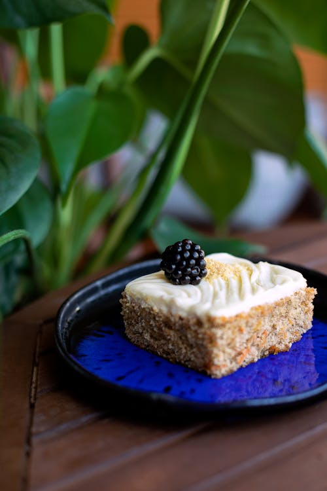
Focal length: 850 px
the cake length: 4 inches
the cake width (real): 2 inches
the blackberry width estimate: 1 inch
the blackberry distance to camera: 17 inches
